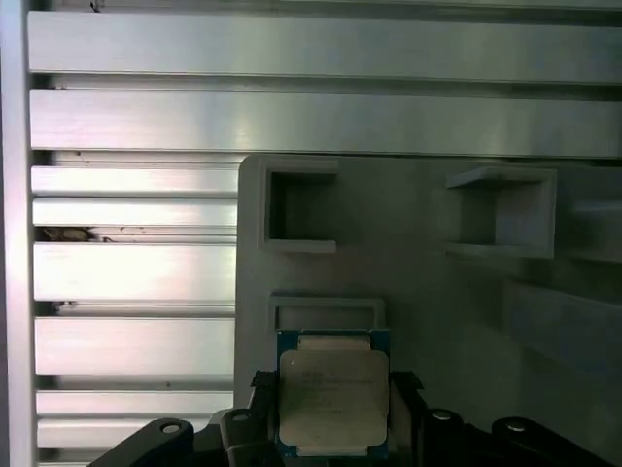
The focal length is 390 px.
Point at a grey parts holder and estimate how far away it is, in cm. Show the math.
Position in the image: (508, 201)
Edge pixels: (460, 209), (555, 213)
Span in pixels = √((555 - 460)² + (213 - 209)²) = 95 px
True span ≈ 4.6 cm
Distance from the camera = focal length × true span / span in pixels = 390 × 4.6 / 95 = 18.9 cm
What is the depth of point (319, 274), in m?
0.199
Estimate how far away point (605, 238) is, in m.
0.180
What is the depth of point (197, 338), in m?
0.204
